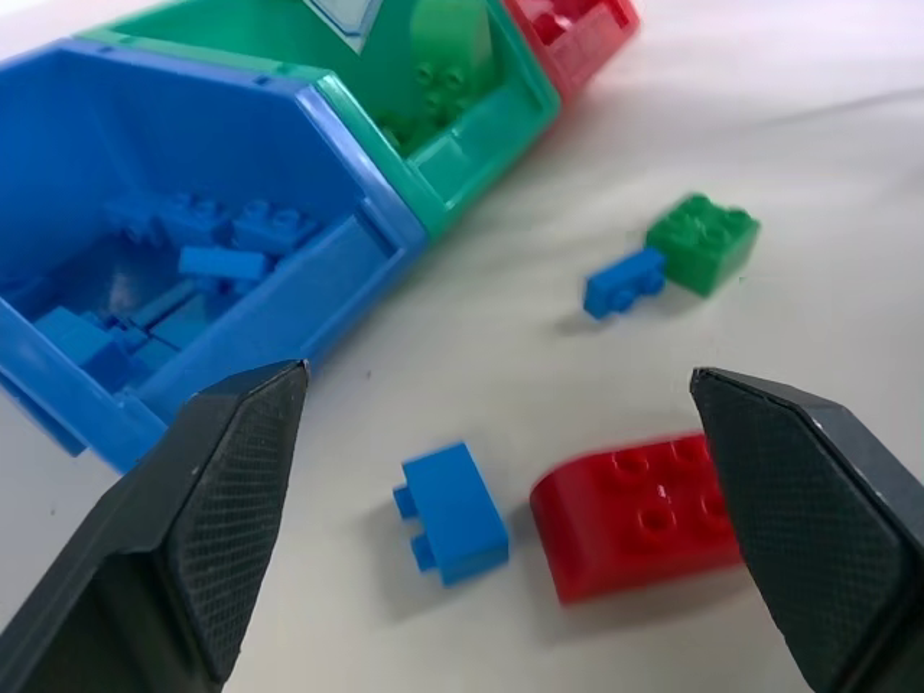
Which object, the red bin at (x=578, y=31) or the green block at (x=703, y=241), has more distance to the camera? red bin
Okay, and how long is the small blue block at (x=454, y=513)? I need it in m. 0.035
will need to grip the small blue block at (x=454, y=513), how wide is it
I need it in m. 0.020
Can you estimate how far the small blue block at (x=454, y=513) is from the red block at (x=641, y=513)? I need it in m. 0.047
